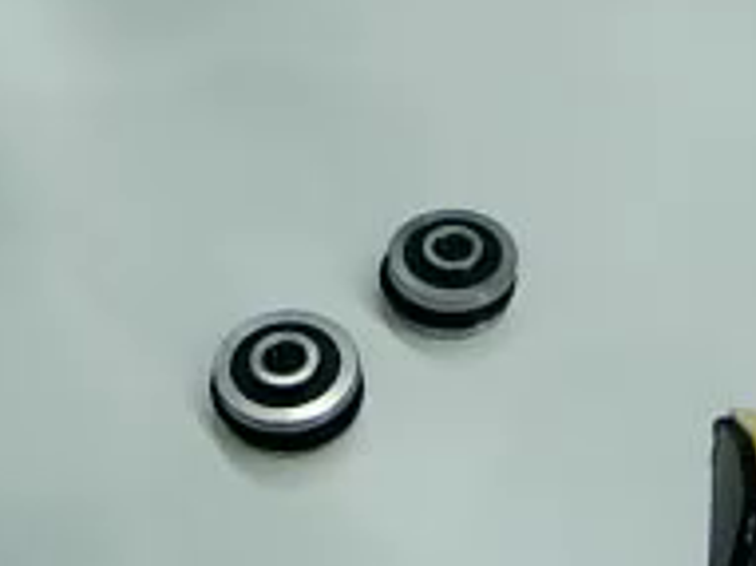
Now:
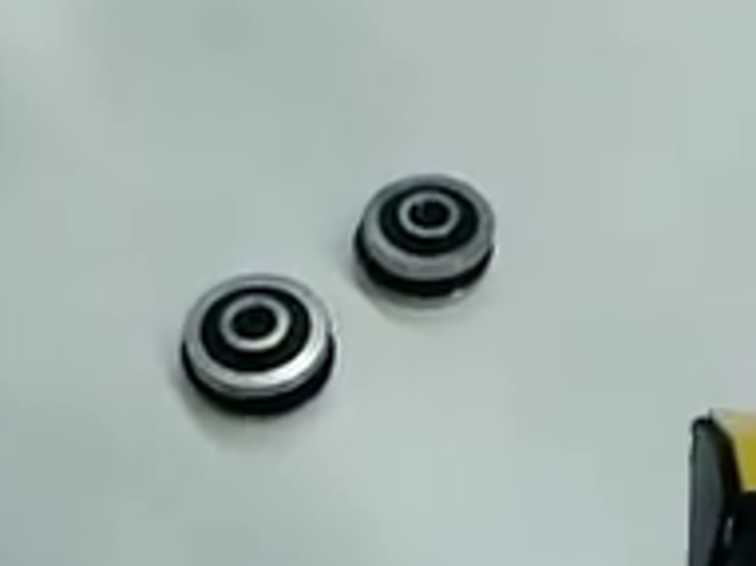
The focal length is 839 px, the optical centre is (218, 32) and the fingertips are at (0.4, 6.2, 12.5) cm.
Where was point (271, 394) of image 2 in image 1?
[301, 429]
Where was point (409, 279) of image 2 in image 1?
[435, 311]
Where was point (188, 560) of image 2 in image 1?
out of view
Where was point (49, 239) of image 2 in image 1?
[70, 281]
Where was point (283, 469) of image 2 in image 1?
[311, 502]
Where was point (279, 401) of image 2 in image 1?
[309, 436]
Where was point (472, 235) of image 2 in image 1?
[497, 267]
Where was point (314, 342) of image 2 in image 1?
[344, 377]
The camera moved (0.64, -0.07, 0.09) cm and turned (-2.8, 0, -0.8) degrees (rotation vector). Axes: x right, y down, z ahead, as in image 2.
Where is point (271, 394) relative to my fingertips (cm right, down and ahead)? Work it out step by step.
Match in image 1: (301, 429)
Lens distortion: too large to triangulate
Estimated depth ≈ 21.2 cm
Right of the camera ≈ 1.4 cm
Down from the camera ≈ 9.8 cm
From the fingertips = (right, down, depth) - fingertips = (1.4, 9.8, 21.2) - (0.4, 6.2, 12.5) = (1.0, 3.6, 8.7) cm
Would closing now pinch that exact spot? no
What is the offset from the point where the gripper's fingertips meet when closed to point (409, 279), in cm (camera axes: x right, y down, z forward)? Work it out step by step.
Match in image 1: (435, 311)
Lens distortion: too large to triangulate
Estimated depth ≈ 24.2 cm
Right of the camera ≈ 5.8 cm
Down from the camera ≈ 7.5 cm
From the fingertips = (right, down, depth) - fingertips = (5.8, 7.5, 24.2) - (0.4, 6.2, 12.5) = (5.4, 1.3, 11.7) cm
Would closing now pinch that exact spot? no
